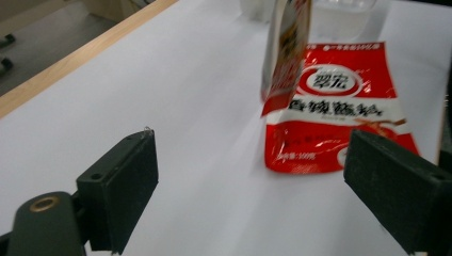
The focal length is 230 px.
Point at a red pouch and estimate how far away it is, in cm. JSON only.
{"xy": [344, 100], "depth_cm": 28.9}
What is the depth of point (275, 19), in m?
0.148
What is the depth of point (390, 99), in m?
0.282
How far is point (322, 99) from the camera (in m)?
0.293
